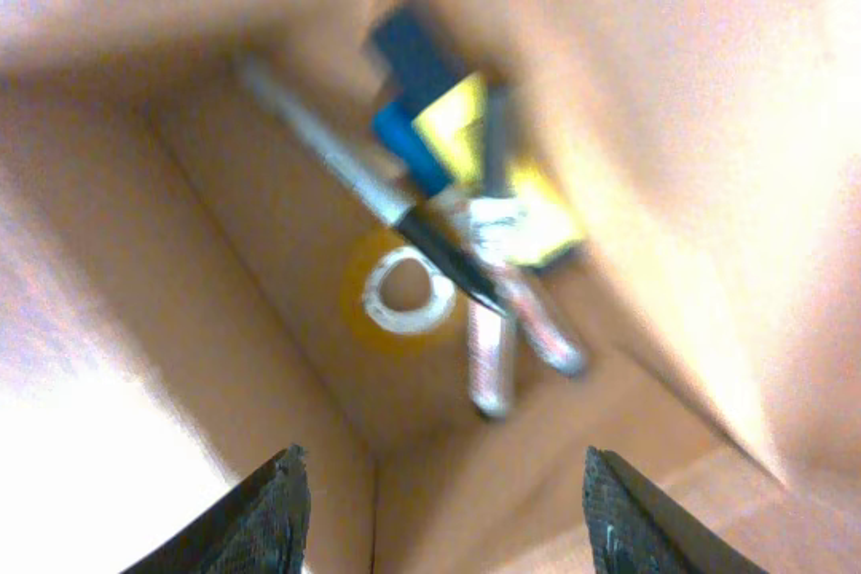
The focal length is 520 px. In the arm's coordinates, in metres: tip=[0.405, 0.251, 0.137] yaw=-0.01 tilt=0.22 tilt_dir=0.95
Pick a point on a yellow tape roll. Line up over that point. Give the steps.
Yellow tape roll: pixel (399, 295)
Where the gripper would land: (411, 284)
Error right in the image ≈ -0.006 m
Error up in the image ≈ -0.005 m
Image right, in the arm's axes = (cos(yaw), sin(yaw)) = (cos(-0.01), sin(-0.01)) = (1.000, -0.010)
Image up, in the arm's axes = (-sin(yaw), cos(yaw)) = (0.010, 1.000)
Move = error right × image right + error up × image up = -0.006 × (1.000, -0.010) + (-0.005) × (0.010, 1.000) = (-0.006, -0.005) m
Target = tip + move = (0.405, 0.251) + (-0.006, -0.005) = (0.399, 0.246) m
Length of the move = √((-0.006)² + (-0.005)²) = 0.008 m
Already lined up (within 0.02 m)? 0.008 < 0.02, so yes
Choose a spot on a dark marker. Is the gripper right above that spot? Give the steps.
Dark marker: pixel (362, 180)
Where the gripper would land: (411, 284)
Error right in the image ≈ -0.019 m
Error up in the image ≈ 0.046 m
Image right, in the arm's axes = (cos(yaw), sin(yaw)) = (cos(-0.01), sin(-0.01)) = (1.000, -0.010)
Image up, in the arm's axes = (-sin(yaw), cos(yaw)) = (0.010, 1.000)
Move = error right × image right + error up × image up = -0.019 × (1.000, -0.010) + 0.046 × (0.010, 1.000) = (-0.019, 0.046) m
Target = tip + move = (0.405, 0.251) + (-0.019, 0.046) = (0.386, 0.297) m
Length of the move = √((-0.019)² + 0.046²) = 0.050 m
Lined up (within 0.02 m)? 0.050 ≥ 0.02, so no
